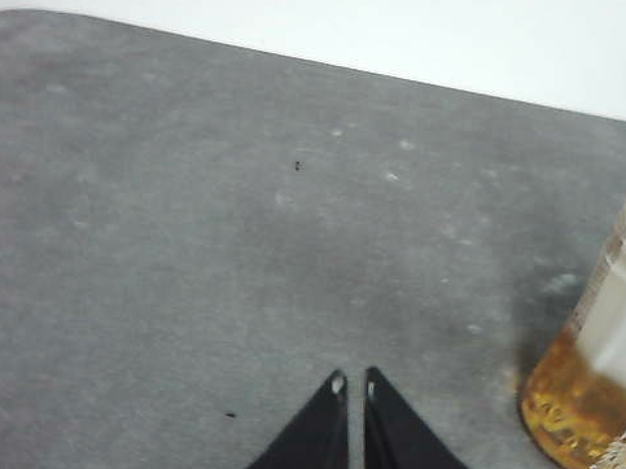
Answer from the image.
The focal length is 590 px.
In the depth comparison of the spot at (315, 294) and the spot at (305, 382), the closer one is the spot at (305, 382).
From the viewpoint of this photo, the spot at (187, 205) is 0.394 m away.
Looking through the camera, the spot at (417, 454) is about 0.084 m away.
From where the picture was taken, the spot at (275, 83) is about 0.619 m away.
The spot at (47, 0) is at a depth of 0.688 m.
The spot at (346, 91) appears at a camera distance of 0.637 m.
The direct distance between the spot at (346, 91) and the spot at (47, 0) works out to 0.352 m.
